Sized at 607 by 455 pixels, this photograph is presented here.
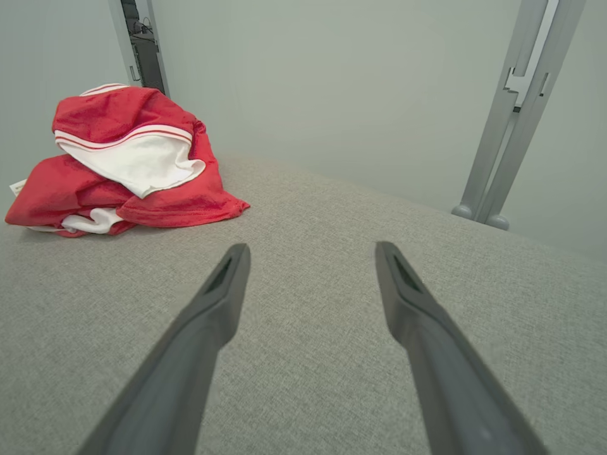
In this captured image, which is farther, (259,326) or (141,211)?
(141,211)

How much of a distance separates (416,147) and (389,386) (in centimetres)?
56.7

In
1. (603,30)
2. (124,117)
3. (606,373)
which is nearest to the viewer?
(606,373)

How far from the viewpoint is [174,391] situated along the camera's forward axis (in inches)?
2.42

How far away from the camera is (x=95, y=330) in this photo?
234mm

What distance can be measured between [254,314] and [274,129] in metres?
0.712

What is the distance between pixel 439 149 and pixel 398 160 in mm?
90

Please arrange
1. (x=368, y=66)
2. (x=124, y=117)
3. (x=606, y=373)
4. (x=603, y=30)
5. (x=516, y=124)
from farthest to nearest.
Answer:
(x=368, y=66) > (x=516, y=124) > (x=603, y=30) > (x=124, y=117) > (x=606, y=373)

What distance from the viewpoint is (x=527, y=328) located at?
23.0 cm

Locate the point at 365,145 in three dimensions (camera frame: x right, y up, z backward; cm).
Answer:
(14.4, 19.1, -72.7)

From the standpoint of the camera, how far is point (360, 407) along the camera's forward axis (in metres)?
0.184

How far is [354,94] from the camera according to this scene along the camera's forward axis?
687 millimetres

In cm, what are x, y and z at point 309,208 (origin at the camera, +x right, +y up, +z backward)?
(0.7, 2.3, -37.4)

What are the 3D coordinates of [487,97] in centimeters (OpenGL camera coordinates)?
(32.5, 23.0, -54.6)

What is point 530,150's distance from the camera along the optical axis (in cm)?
54.5

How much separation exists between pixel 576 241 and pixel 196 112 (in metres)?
1.041

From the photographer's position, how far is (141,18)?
35.63 inches

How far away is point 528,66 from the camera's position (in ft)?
1.618

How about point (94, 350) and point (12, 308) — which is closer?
point (94, 350)

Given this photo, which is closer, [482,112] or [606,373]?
[606,373]

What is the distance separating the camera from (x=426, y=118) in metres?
0.621

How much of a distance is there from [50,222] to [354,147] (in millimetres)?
605

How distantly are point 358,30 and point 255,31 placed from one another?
28.2 centimetres
